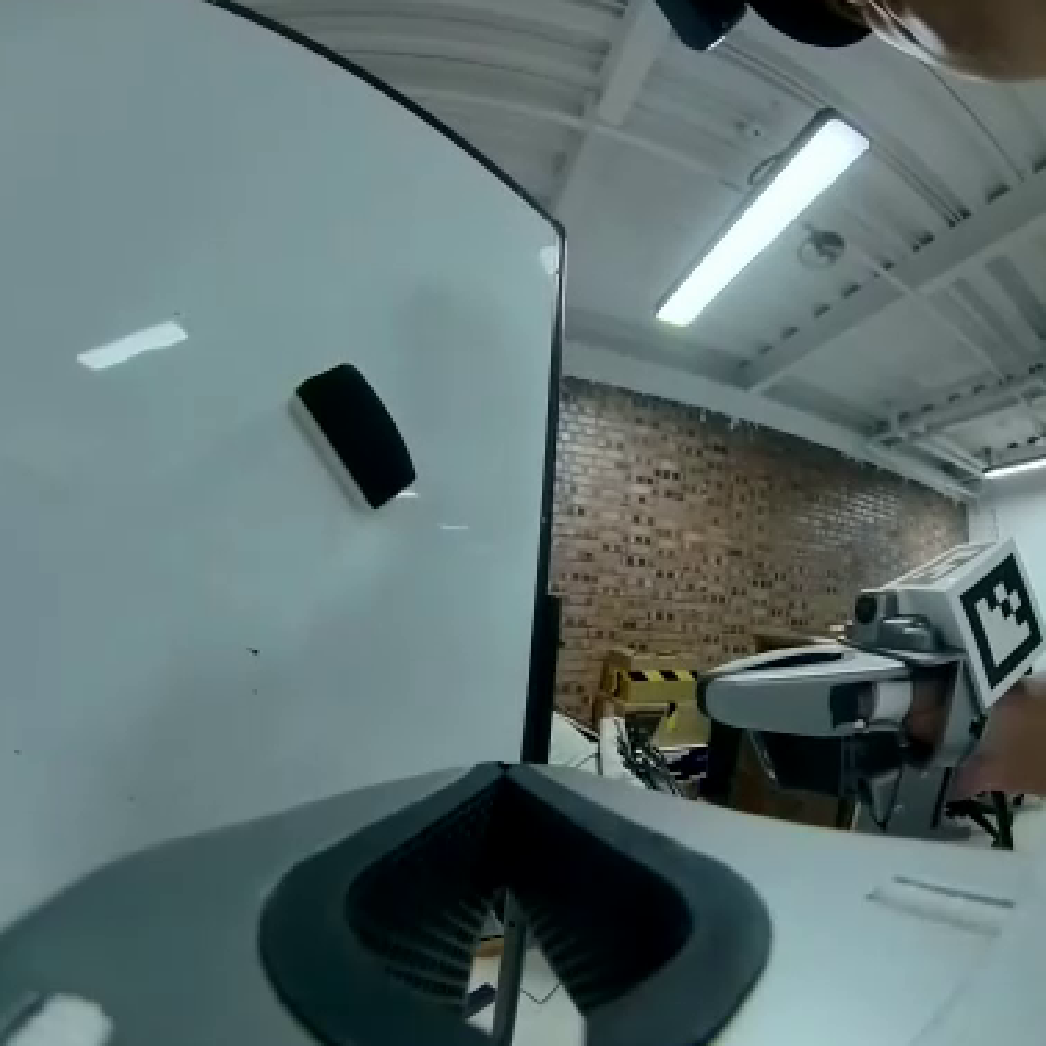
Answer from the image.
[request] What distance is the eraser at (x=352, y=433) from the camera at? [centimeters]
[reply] Somewhere near 30.5 centimeters.
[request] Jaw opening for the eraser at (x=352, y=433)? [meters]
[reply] About 0.059 meters.
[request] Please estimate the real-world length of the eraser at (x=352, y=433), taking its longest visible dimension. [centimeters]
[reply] 11.3 centimeters.
